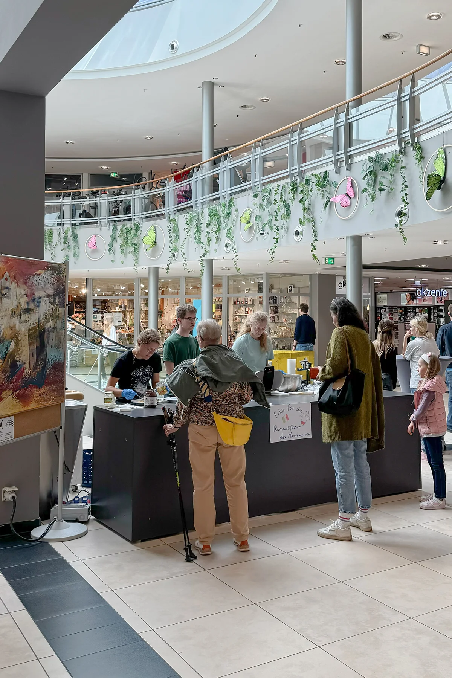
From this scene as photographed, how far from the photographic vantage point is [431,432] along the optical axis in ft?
17.3

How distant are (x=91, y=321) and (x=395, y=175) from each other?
1496 centimetres

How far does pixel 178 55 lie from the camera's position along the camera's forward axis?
12.7 meters

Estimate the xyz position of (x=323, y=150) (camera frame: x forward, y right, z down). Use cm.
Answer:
(936, 150, -290)

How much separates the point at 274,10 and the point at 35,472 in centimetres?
911

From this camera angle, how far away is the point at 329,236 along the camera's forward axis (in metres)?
9.40

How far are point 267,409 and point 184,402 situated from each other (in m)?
1.08

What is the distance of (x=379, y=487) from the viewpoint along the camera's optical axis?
561 cm

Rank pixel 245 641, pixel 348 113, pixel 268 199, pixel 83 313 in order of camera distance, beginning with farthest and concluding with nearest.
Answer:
pixel 83 313, pixel 268 199, pixel 348 113, pixel 245 641

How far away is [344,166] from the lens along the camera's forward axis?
29.2ft

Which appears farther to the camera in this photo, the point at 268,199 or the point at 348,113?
the point at 268,199

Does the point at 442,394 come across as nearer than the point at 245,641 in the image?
No

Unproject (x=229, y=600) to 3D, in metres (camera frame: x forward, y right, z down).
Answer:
(3.50, 0.02, 1.51)

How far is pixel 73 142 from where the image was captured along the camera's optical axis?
19.0 m

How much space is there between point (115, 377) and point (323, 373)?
2.08m

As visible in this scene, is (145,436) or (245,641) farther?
(145,436)

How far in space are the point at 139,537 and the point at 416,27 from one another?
1064 cm

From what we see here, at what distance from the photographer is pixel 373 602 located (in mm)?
3498

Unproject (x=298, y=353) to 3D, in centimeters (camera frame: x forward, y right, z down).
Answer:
(1147, 137, 27)

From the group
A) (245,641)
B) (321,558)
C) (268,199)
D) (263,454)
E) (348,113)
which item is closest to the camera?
(245,641)

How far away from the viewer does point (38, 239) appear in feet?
15.8

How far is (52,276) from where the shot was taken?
14.8ft

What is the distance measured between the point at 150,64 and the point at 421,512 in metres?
11.3
